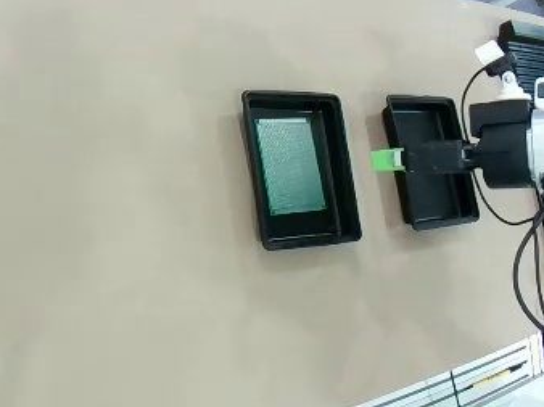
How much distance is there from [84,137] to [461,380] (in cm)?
76.3

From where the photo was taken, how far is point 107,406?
1.815 ft

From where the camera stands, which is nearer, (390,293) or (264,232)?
(264,232)

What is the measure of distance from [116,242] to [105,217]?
0.092ft

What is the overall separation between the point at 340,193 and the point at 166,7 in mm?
316

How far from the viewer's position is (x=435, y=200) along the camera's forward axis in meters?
0.829

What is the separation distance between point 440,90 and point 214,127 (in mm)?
402

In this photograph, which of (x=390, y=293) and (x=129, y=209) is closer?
(x=129, y=209)

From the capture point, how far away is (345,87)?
786 mm

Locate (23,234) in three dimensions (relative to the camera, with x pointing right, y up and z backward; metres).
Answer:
(-0.249, -0.027, -0.545)

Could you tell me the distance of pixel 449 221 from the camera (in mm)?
790

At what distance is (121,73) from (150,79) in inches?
1.37

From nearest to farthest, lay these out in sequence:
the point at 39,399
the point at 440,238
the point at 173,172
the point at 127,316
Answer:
the point at 39,399 → the point at 127,316 → the point at 173,172 → the point at 440,238

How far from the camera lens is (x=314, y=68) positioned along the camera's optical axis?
30.15 inches

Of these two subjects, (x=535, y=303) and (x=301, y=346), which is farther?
(x=535, y=303)

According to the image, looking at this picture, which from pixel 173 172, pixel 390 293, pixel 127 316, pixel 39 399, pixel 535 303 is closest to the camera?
pixel 39 399

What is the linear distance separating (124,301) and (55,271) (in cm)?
8.0

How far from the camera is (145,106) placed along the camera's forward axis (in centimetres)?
63.7

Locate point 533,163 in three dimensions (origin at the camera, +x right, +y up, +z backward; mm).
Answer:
(258, 44, -534)

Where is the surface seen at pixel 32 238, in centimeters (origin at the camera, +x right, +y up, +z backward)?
(-24.0, -3.3, -55.0)

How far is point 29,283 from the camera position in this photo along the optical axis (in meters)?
0.539

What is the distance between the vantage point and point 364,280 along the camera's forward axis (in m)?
0.742

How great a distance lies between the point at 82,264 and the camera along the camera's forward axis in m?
0.571
